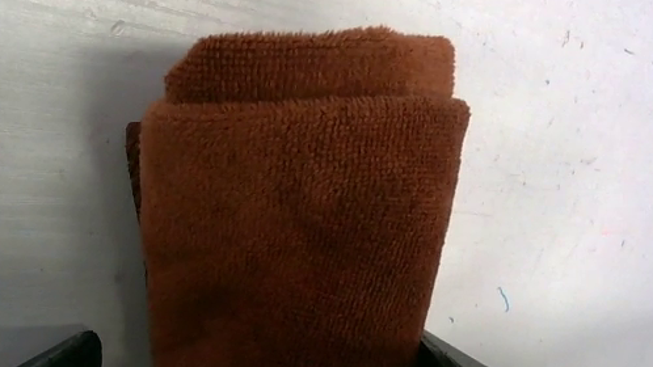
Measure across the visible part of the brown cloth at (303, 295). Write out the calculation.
Real size ≈ 6.5 cm
Edges: (148, 295), (429, 295)
Apparent size = 429 − 148 = 281 px
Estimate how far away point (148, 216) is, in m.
0.111
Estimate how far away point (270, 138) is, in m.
0.099
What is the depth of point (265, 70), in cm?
9.7
